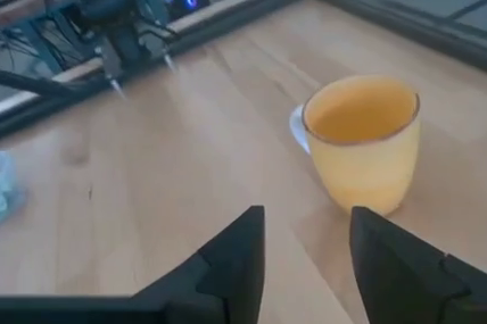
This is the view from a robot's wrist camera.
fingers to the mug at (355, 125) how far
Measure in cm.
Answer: 22.6
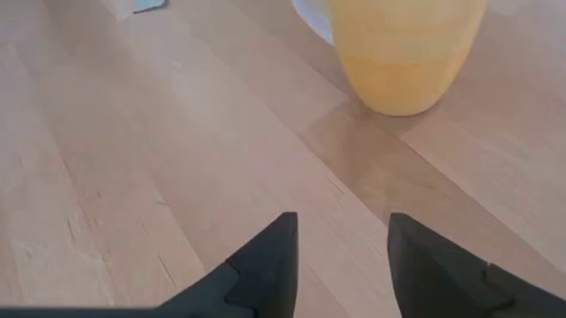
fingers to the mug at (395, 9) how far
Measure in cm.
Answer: 12.1
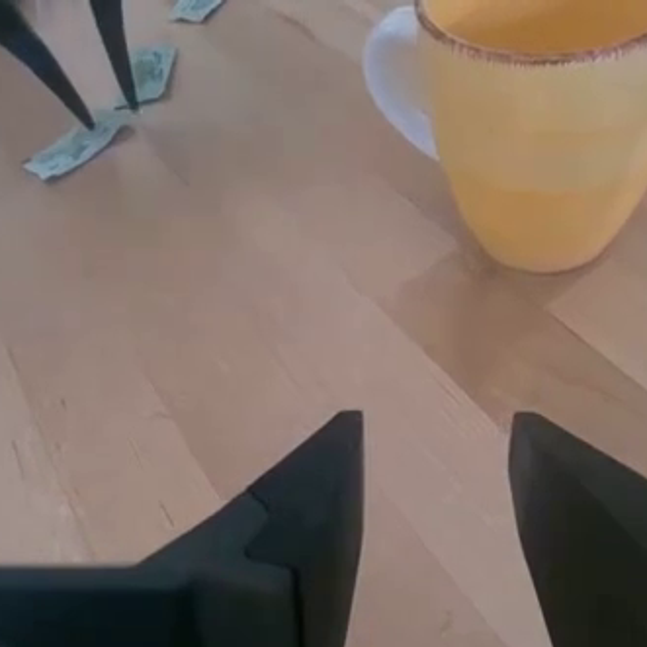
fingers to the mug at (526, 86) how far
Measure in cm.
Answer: 11.8
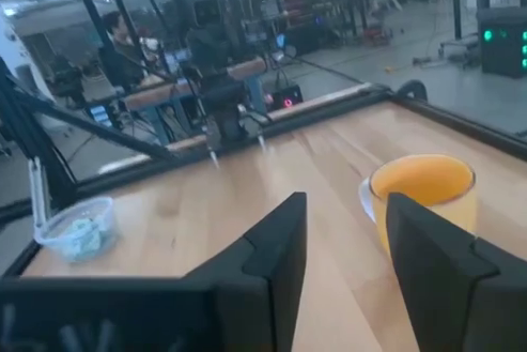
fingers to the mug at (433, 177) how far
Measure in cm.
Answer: 23.6
